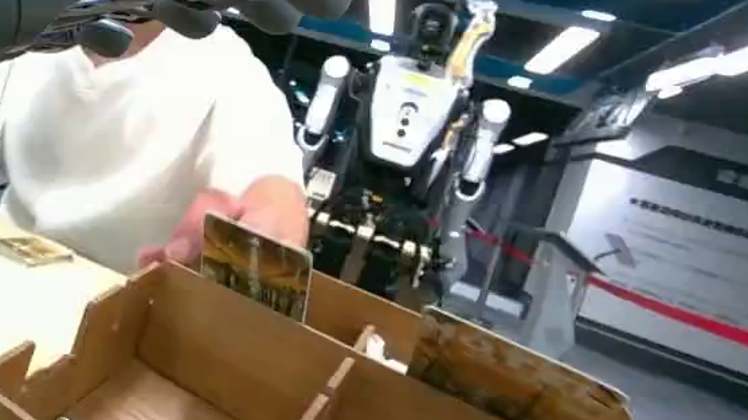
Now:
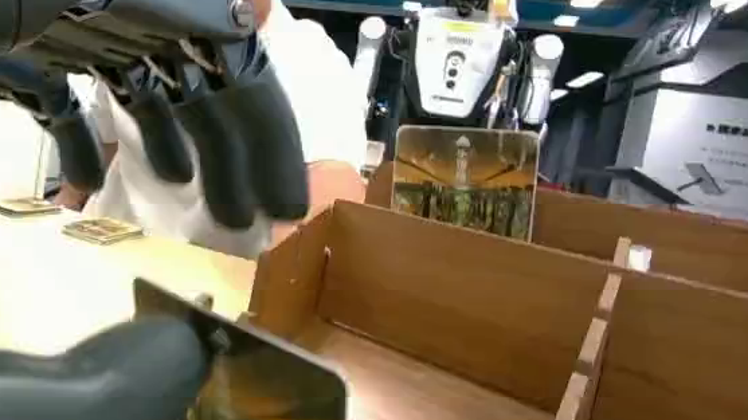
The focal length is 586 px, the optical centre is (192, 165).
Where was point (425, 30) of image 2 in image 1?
[384, 77]
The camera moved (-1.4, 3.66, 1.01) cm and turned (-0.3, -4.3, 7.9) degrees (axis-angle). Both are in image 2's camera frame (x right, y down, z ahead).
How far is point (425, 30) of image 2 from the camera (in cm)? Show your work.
Match in image 1: (384, 77)
Lens distortion: small
Without the rotation = (384, 77) rotated by (0.3, 4.3, -7.9) degrees = (419, 42)
Shift in y = 42 - 30 = 12 px
Pixels from centre = 42 - 165 = -123 px
Depth = (focal length * move down - pixels from centre * move ahead) / shift = (586 * 3.66 - (-123) * 1.01) / 12 = (2144.76 - (-124.23)) / 12 = 2268.99 / 12 = 189.1 cm
